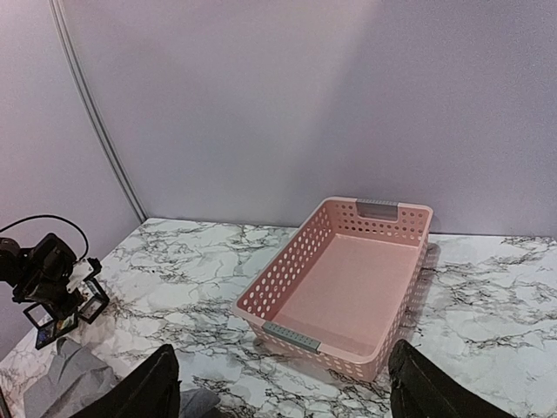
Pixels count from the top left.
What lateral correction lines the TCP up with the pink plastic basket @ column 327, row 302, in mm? 76 to the right
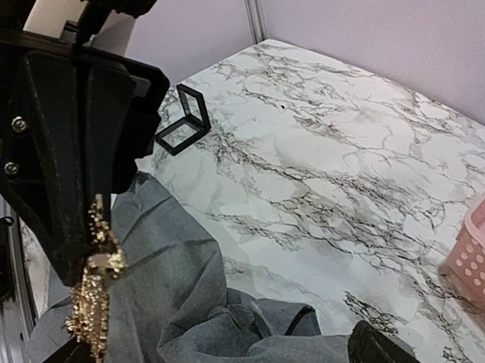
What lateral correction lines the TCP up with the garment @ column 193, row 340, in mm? 18 to the left
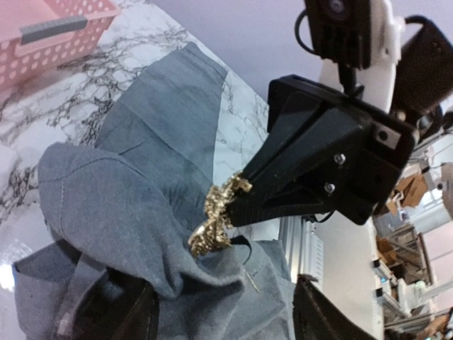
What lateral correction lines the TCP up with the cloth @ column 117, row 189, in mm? 61 to the left
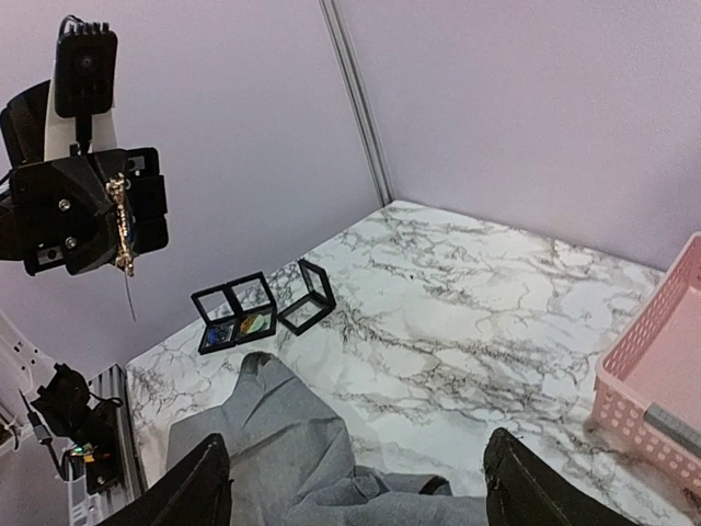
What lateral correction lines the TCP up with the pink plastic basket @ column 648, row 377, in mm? 319 to the right
